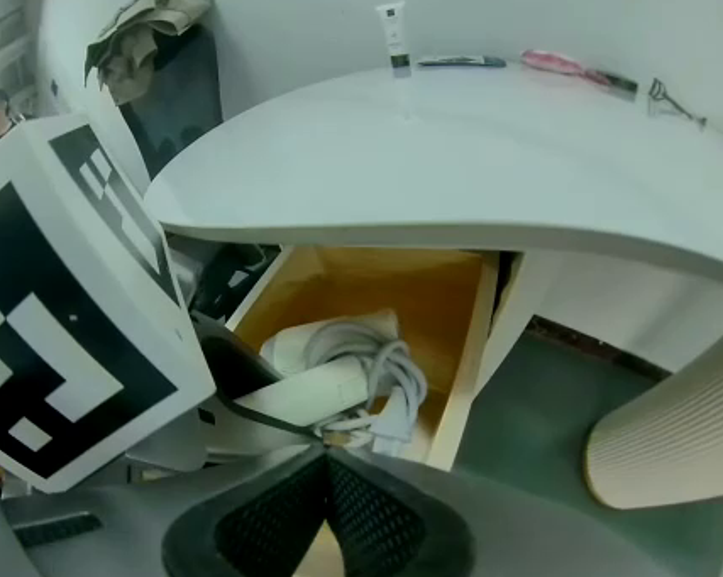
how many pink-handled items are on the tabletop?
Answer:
just one
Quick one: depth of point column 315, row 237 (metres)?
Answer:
0.079 metres.
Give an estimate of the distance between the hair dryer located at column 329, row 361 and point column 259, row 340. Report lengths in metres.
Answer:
0.118 metres.
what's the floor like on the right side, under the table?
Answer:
It's a plain dark green floor.
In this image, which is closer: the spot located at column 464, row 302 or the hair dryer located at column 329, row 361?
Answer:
The hair dryer.
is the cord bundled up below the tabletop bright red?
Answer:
No, the cord is a pale grey-white.
